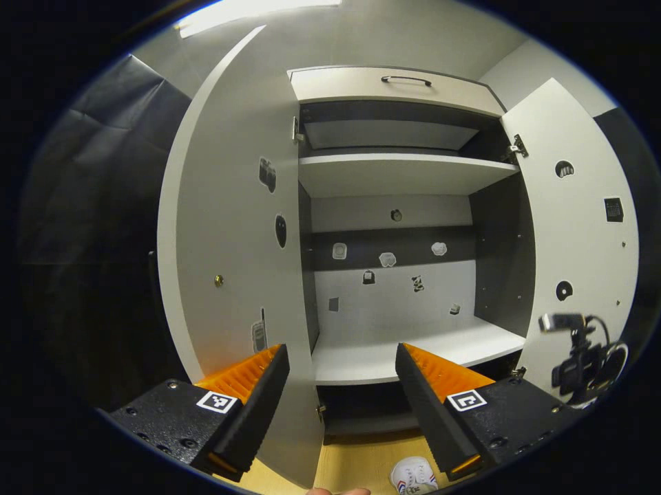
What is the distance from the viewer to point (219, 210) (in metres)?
0.121

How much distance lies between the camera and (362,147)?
60.6 cm

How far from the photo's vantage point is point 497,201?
0.425 meters

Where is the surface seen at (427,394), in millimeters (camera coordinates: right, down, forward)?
(43, 78, 72)

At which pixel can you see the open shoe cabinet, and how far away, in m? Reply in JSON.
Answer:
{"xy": [398, 179], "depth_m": 0.455}

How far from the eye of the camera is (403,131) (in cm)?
49.1

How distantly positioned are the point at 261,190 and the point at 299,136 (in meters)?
0.214

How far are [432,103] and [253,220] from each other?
46.3 centimetres

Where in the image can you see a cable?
[604, 328]

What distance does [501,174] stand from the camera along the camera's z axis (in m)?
0.360

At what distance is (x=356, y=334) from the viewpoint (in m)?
0.572

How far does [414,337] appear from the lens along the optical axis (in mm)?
498

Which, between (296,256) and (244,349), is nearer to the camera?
(244,349)

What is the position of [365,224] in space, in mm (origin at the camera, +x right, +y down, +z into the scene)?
(94, -71, 587)

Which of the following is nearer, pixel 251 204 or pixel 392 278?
pixel 251 204

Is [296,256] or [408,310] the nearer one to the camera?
[296,256]

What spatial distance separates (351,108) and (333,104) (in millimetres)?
41

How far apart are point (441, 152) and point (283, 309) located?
688 millimetres

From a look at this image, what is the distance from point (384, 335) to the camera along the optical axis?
1.775 feet
